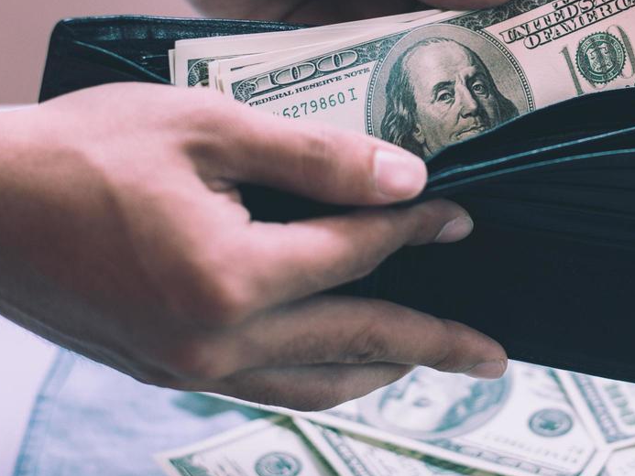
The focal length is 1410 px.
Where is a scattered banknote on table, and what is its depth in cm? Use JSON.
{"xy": [481, 423], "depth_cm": 45.7}
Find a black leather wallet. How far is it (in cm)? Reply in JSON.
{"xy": [551, 216], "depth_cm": 38.6}
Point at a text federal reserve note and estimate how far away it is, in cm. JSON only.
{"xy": [513, 53], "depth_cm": 43.6}
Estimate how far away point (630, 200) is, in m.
0.381
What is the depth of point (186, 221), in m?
0.347
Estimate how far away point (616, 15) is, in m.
0.434
